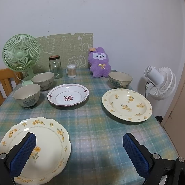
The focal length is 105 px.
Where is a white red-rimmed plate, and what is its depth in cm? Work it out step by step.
Pixel: (68, 94)
Edges: (47, 97), (89, 93)
Apparent size = sqrt((89 - 47)^2 + (97 - 93)^2) = 42 px
Actual size ≈ 17.3 cm
Depth = focal length * actual size / apparent size = 105 * 17.3 / 42 = 43.2 cm
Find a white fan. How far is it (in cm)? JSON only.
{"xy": [160, 82], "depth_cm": 59.0}
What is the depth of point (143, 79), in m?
0.805
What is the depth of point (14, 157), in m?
0.066
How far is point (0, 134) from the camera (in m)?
0.293
